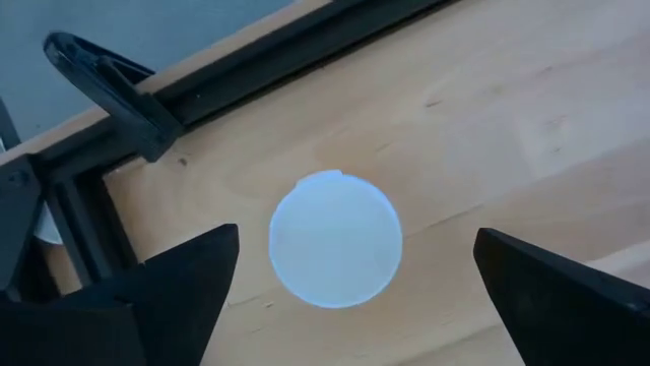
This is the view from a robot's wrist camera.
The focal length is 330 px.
* **width of the white cap in scene:** 43 millimetres
* **distance from camera to the white cap:** 108 millimetres
